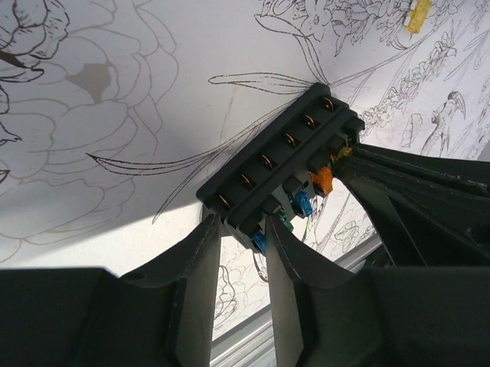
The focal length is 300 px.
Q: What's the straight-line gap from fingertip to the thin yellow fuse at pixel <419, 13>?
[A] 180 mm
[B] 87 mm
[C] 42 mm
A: A
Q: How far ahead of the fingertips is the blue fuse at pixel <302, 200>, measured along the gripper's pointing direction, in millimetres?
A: 14 mm
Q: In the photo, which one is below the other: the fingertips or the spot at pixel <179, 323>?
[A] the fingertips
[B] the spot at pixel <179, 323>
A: B
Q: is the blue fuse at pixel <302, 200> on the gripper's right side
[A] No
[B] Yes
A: B
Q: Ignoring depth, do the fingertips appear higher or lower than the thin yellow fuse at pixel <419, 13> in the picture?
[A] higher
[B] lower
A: B
